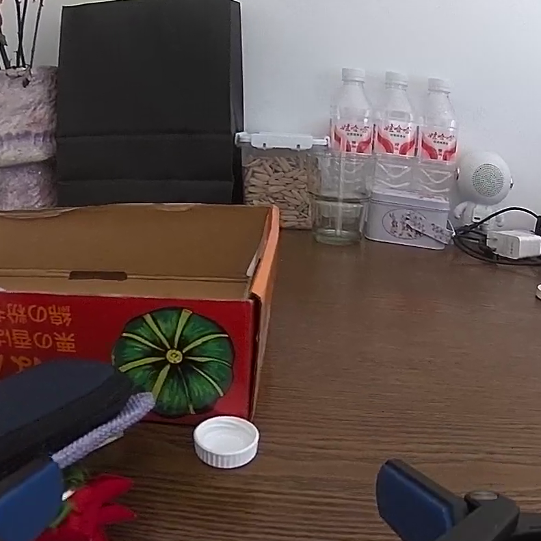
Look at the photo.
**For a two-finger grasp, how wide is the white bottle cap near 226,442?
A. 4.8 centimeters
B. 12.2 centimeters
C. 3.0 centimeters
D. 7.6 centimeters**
C.

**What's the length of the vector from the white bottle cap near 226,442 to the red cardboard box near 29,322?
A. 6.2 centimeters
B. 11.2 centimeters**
B.

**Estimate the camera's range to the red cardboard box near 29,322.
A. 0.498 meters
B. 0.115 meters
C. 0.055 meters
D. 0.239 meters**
D.

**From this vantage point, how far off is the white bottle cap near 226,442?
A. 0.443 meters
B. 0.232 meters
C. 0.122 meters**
B.

